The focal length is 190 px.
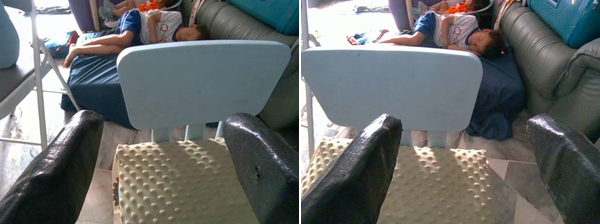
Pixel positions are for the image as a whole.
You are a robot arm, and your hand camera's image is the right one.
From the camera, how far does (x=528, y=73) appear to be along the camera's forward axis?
0.91 m

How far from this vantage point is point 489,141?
3.216 ft

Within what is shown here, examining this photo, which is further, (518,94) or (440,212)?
(518,94)

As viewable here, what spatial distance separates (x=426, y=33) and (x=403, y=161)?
0.89m

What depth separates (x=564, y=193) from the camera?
0.237 ft

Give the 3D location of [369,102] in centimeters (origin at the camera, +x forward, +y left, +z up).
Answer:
(41.5, 18.1, 2.1)

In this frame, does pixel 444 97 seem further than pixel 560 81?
No

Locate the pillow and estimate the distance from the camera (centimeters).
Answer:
[427,187], 40.3 centimeters

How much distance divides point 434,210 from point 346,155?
1.192 ft

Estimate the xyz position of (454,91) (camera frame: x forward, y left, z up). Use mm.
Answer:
(393, -6, 42)

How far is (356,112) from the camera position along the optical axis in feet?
1.42

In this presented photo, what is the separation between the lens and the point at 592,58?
1.909 feet

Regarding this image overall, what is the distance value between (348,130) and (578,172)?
1.15m

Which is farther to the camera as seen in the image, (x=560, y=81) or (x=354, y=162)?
(x=560, y=81)

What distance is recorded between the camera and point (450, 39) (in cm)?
114.0

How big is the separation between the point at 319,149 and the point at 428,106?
292 millimetres

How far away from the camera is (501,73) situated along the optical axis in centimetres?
99.1

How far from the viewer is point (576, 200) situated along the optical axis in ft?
0.22
